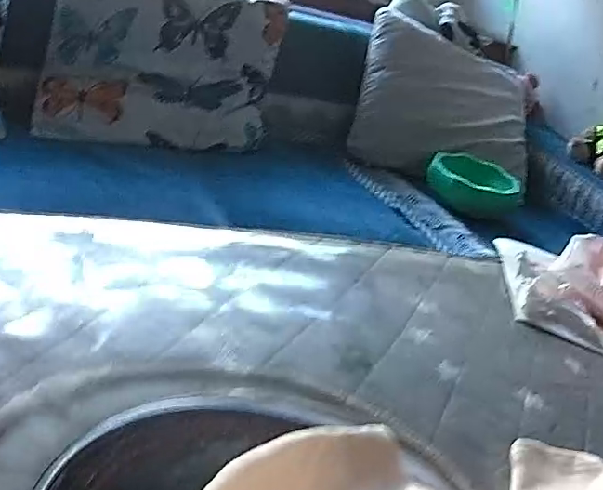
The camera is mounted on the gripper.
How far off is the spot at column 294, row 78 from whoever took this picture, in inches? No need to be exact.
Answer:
approx. 79 in
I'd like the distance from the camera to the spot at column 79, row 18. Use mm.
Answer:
approx. 1664 mm
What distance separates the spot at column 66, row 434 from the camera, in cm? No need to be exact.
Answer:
approx. 34 cm
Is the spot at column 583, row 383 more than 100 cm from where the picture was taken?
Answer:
no
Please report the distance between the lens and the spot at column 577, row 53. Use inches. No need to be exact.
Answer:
approx. 92 in
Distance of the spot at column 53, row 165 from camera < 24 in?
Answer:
no
